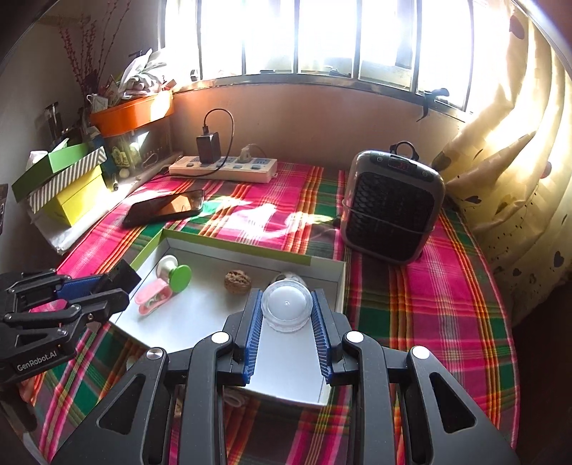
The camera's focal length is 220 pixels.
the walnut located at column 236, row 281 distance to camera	22cm
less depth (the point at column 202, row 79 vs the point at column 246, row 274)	the point at column 246, row 274
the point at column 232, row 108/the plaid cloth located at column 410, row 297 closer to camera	the plaid cloth located at column 410, row 297
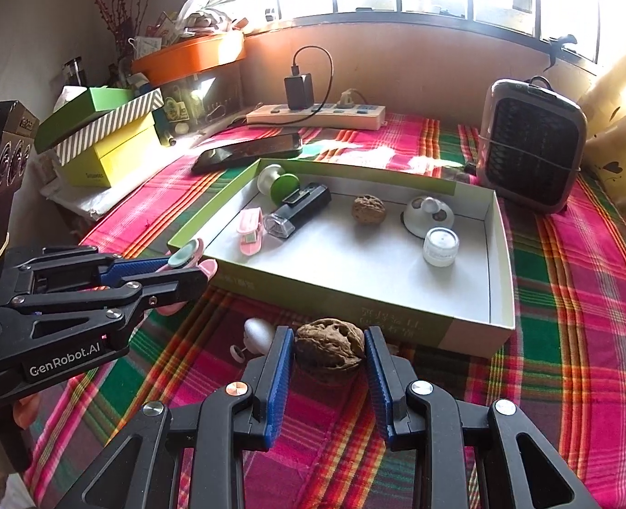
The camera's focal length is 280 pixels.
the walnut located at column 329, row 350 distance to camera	10cm
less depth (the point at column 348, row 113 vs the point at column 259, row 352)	the point at column 259, row 352
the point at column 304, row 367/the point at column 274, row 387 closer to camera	the point at column 274, row 387
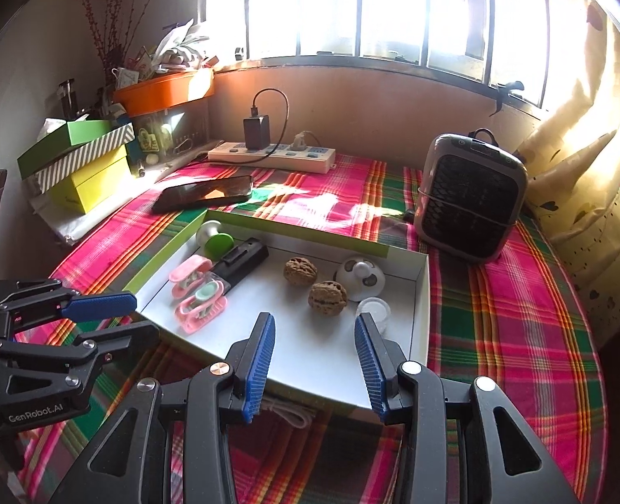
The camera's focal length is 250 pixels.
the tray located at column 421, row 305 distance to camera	19cm
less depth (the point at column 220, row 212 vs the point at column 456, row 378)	the point at column 456, row 378
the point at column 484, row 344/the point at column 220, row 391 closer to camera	the point at column 220, row 391
